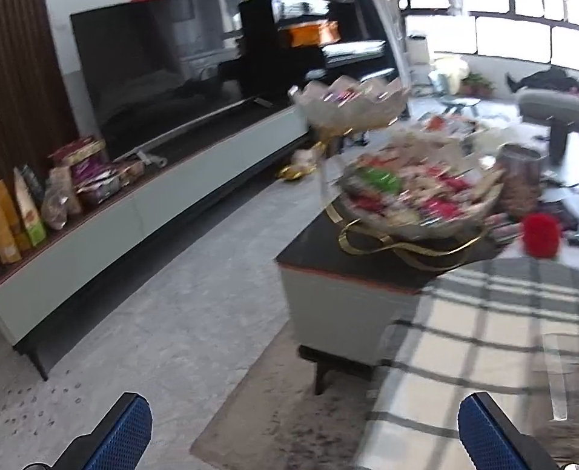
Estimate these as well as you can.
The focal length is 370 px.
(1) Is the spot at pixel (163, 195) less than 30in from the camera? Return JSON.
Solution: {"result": false}
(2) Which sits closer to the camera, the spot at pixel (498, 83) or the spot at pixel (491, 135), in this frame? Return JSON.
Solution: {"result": "spot at pixel (491, 135)"}
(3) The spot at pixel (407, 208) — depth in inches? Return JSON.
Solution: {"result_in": 22.2}
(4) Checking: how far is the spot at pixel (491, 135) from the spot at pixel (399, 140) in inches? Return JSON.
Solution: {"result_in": 13.2}
